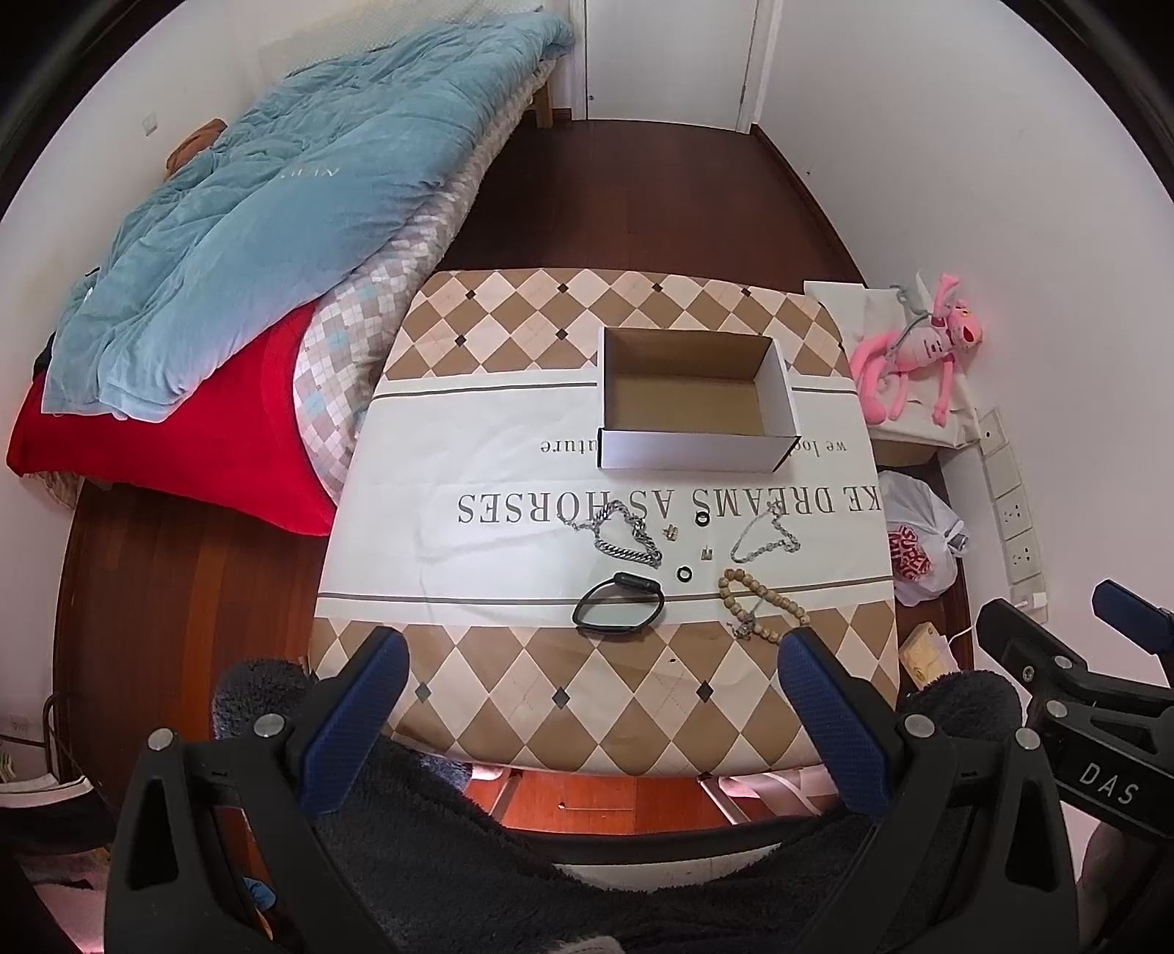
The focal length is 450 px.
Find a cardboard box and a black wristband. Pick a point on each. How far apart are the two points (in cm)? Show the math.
Cardboard box: at (687, 398), depth ≈ 45.9 cm
Black wristband: at (625, 581), depth ≈ 37.8 cm
Difference in the image plane ≈ 19.0 cm
Depth difference = 45.9 - 37.8 = 8.1 cm
Total distance = √(difference in the image plane² + depth difference²) = √(19.0² + 8.1²) = 20.7 cm
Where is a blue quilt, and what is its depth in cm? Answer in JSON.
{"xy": [323, 170], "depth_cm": 42.4}
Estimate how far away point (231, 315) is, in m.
0.381
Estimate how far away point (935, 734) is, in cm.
5.8
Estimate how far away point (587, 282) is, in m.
0.535
